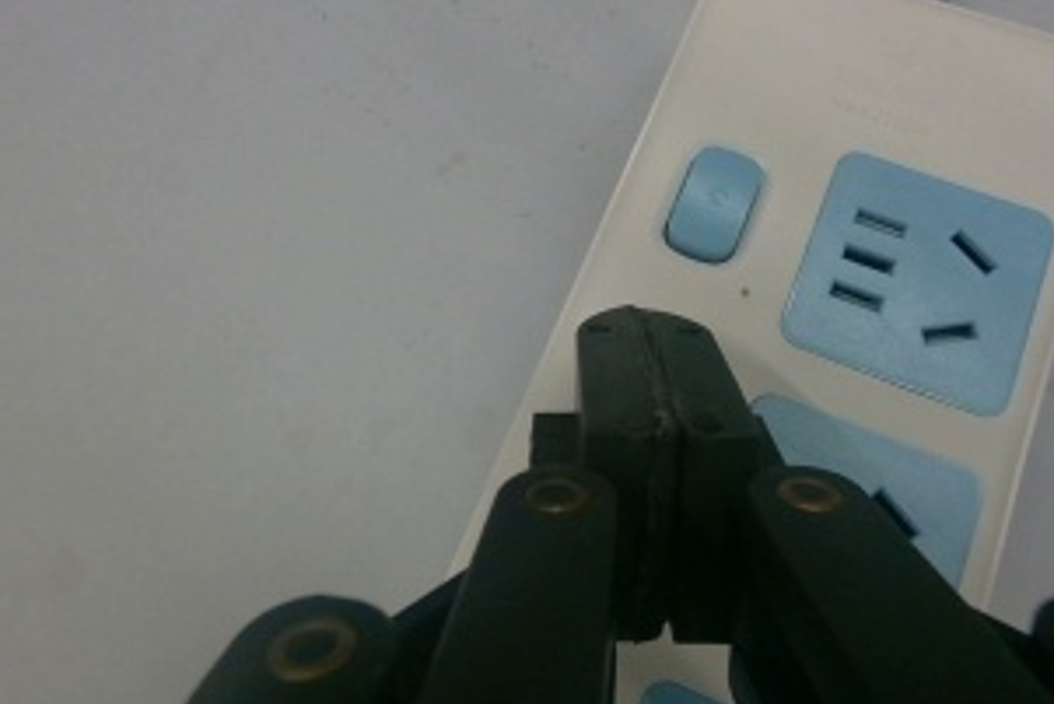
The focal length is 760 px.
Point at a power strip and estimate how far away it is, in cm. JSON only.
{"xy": [845, 218], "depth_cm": 11.6}
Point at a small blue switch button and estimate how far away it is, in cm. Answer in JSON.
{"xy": [723, 180], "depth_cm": 11.8}
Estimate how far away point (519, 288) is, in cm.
14.8
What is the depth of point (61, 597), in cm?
13.7
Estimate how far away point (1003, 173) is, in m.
0.12
